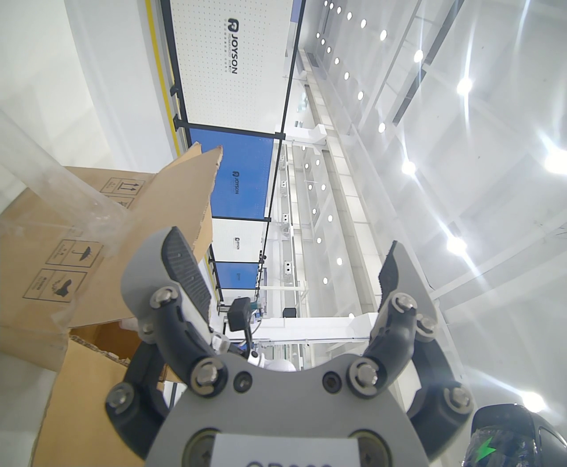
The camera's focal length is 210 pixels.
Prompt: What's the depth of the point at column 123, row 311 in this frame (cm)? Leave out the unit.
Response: 16.4

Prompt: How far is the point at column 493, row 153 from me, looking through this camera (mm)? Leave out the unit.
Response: 3586

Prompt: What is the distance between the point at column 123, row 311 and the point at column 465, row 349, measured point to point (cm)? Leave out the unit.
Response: 600.4

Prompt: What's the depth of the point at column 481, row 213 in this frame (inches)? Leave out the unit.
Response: 153.7

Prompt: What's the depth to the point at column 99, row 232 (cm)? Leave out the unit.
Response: 22.3

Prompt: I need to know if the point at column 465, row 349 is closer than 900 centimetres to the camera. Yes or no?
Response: Yes.

